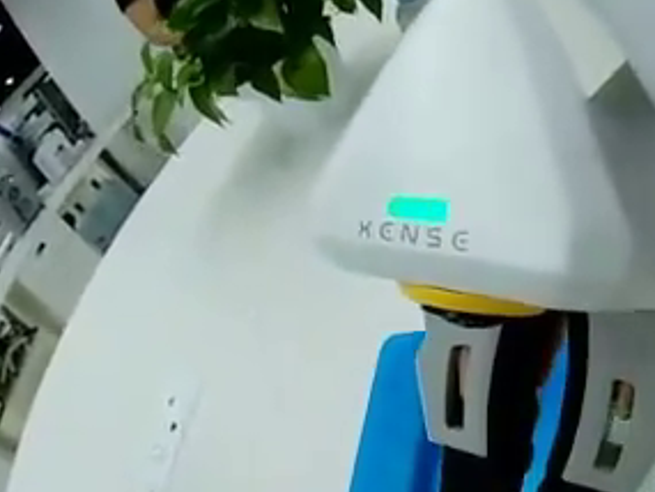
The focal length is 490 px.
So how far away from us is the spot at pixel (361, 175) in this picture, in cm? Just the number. 7.0
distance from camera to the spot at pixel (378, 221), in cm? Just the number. 6.8
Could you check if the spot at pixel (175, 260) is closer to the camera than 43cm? no
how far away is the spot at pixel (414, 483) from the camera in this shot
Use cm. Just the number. 26.4
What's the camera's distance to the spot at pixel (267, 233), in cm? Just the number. 58.0
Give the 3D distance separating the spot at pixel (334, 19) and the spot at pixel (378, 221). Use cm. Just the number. 124.5
